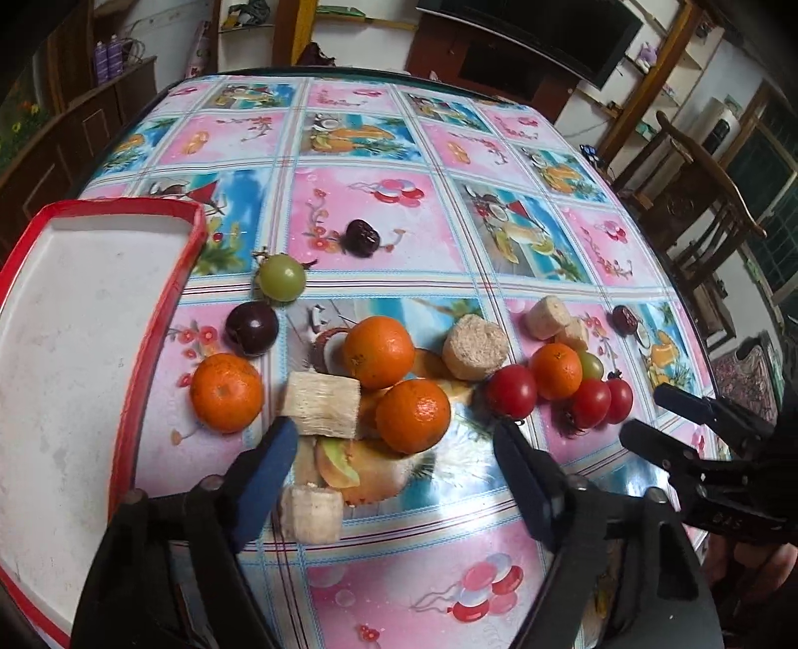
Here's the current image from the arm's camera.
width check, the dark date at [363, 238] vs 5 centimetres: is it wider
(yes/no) No
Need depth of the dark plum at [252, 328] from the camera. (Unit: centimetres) 14
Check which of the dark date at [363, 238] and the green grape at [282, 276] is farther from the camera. dark date
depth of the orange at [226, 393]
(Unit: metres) 0.11
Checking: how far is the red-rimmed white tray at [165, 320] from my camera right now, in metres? 0.13
